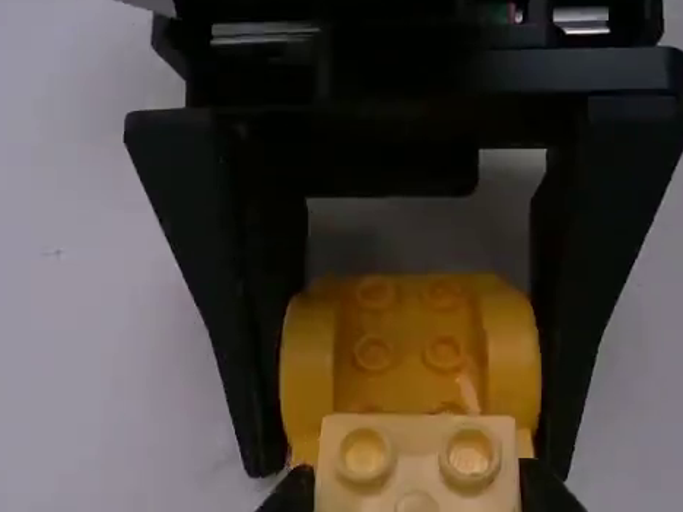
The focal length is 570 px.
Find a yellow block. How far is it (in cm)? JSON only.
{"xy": [393, 344], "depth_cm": 11.8}
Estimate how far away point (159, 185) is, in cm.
10.8
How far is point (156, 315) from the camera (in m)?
0.16
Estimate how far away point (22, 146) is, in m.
0.20
